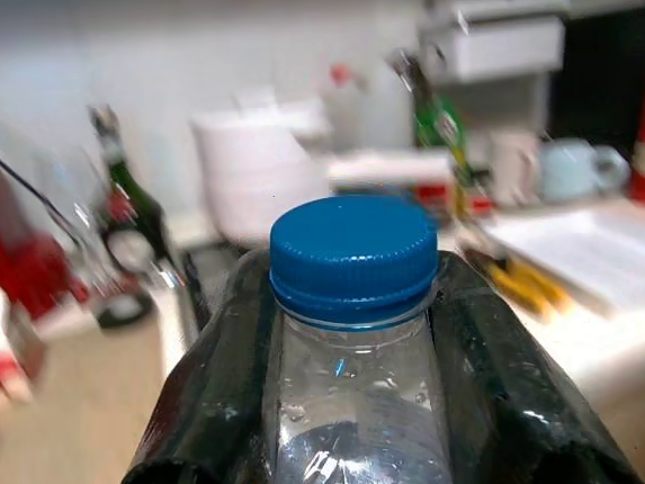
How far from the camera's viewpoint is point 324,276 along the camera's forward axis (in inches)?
2.69

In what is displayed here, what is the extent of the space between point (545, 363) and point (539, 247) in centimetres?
59.9

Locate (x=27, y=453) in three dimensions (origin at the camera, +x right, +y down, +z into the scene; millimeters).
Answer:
(-241, 173, 361)

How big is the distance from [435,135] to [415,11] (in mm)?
278

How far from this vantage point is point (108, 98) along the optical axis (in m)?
0.685

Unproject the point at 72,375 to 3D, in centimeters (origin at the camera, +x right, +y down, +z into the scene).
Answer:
(-25.8, 13.8, 45.8)

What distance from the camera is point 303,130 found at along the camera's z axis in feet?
1.870

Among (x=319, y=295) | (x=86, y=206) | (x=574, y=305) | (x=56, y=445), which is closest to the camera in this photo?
(x=319, y=295)

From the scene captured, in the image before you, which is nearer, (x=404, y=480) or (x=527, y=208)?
(x=404, y=480)

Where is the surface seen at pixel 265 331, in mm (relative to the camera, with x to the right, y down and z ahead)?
(-9, 14, 70)

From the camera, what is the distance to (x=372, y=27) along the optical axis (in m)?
0.836

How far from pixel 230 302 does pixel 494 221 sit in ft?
2.295

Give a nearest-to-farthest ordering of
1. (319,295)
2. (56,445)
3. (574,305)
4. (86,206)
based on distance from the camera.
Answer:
(319,295)
(56,445)
(574,305)
(86,206)

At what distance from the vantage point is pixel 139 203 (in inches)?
26.17

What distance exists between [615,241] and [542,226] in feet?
0.320

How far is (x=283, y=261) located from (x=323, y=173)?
548 millimetres

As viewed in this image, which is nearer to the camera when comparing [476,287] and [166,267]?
[476,287]

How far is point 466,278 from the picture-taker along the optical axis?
81 mm

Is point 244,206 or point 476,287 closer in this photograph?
point 476,287

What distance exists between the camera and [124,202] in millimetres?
643

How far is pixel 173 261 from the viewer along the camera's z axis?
0.676m

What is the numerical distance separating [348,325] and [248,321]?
0.052ft

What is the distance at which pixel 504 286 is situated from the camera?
510 millimetres
